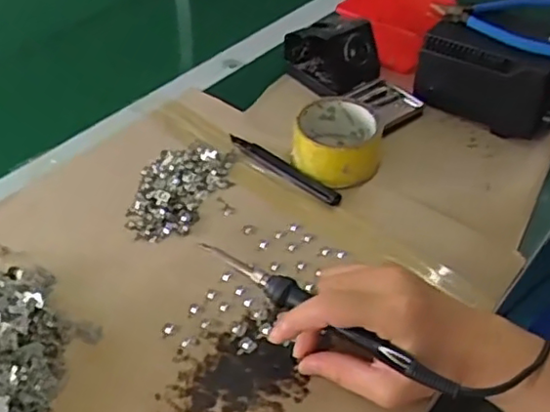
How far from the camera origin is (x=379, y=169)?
0.616 meters

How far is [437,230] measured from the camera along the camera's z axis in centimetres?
57.3

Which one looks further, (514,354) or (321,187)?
(321,187)

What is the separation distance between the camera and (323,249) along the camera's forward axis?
0.550m

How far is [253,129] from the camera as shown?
26.37 inches

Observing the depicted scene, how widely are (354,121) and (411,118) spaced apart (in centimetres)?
8.1

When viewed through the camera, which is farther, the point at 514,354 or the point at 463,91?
the point at 463,91

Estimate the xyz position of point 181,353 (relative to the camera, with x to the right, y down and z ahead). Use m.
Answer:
(-0.070, 0.111, 0.474)

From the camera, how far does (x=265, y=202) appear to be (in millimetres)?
591

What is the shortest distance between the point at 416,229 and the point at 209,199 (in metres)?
0.193

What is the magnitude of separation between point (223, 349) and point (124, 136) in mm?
267

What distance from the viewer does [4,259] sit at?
0.536m

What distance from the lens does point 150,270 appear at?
53.8 centimetres

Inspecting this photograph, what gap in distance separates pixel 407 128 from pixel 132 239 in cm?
30.8

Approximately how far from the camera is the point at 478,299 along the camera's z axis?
1.685ft

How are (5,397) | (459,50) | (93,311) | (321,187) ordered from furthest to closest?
(459,50) > (321,187) > (93,311) > (5,397)

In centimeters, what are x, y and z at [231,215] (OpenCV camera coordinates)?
(-4.0, 0.9, 58.3)

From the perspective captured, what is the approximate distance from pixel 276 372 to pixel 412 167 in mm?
264

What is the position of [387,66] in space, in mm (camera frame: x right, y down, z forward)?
(134, -166, 753)

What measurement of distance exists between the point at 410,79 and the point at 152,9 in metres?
0.717

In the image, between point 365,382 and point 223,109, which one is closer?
point 365,382

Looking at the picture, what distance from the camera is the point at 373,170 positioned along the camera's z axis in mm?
616

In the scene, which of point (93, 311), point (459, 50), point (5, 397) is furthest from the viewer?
point (459, 50)
